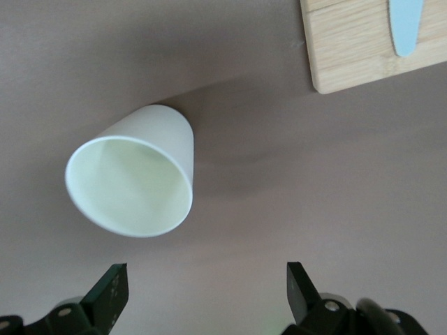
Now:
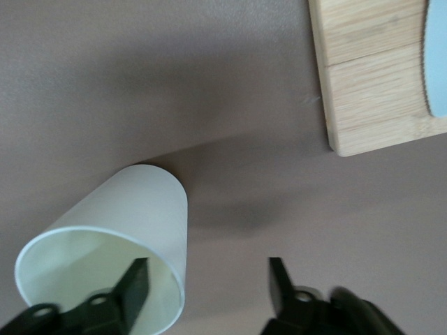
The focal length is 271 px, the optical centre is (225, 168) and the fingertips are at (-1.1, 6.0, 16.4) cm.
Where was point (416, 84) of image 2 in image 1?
[383, 27]
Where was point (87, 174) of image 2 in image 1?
[110, 115]
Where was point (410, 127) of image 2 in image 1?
[379, 66]
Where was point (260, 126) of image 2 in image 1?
[253, 69]
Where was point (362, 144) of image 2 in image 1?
[338, 82]
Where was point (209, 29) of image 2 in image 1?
out of view
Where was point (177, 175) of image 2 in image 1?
[185, 114]
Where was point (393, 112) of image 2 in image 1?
[364, 53]
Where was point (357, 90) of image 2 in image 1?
[334, 33]
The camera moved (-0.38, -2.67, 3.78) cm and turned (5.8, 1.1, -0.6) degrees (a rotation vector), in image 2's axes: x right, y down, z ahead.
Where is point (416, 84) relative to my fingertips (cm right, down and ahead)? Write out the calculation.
Match in image 1: (383, 27)
Lens distortion: small
Corrected for the turn = (383, 27) rotated by (-5.8, -1.1, 0.6) degrees = (370, 63)
Disparity in x = 370 - 416 = -46 px
Pixels from centre = 370 - 225 = 145 px
Depth = (focal length * move right - pixels from centre * move ahead) / disparity = (271 * (-0.38) - 145 * 3.78) / (-46) = (-102.98 - 548.1) / (-46) = -651.08 / (-46) = 14.2 cm
Right of the camera: about 10.2 cm
Down from the camera: about -4.5 cm
Offset = (right, down, depth) - fingertips = (10.2, -4.5, 14.2) - (-1.1, 6.0, 16.4) = (11.3, -10.5, -2.2) cm
Between the fingers? no
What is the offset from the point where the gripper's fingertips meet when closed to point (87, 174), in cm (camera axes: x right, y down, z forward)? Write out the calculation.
Match in image 1: (110, 115)
Lens distortion: small
Corrected for the turn = (110, 115) rotated by (-5.8, -1.1, 0.6) degrees = (106, 141)
Disparity in y = 141 - 174 = -33 px
Pixels from centre = 141 - 168 = -27 px
Depth = (focal length * move down - pixels from centre * move ahead) / disparity = (271 * (-2.67) - (-27) * 3.78) / (-33) = (-723.57 - (-102.06)) / (-33) = -621.51 / (-33) = 18.8 cm
Right of the camera = (x - centre x) * depth / focal length = (87 - 225) * 18.8 / 271 = -9.6 cm
Down from the camera = (y - centre y) * depth / focal length = (174 - 168) * 18.8 / 271 = 0.4 cm
Offset = (right, down, depth) - fingertips = (-9.6, 0.4, 18.8) - (-1.1, 6.0, 16.4) = (-8.5, -5.6, 2.4) cm
Between the fingers? no
